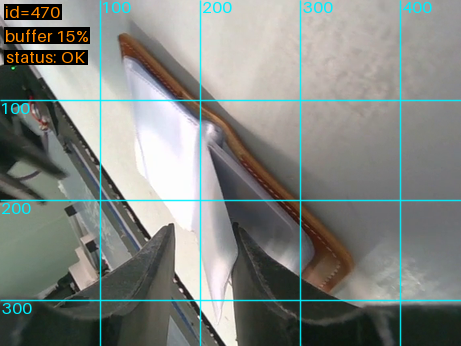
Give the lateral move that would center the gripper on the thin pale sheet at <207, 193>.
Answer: 3 millimetres right
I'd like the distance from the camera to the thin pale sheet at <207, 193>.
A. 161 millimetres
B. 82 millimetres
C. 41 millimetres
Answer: A
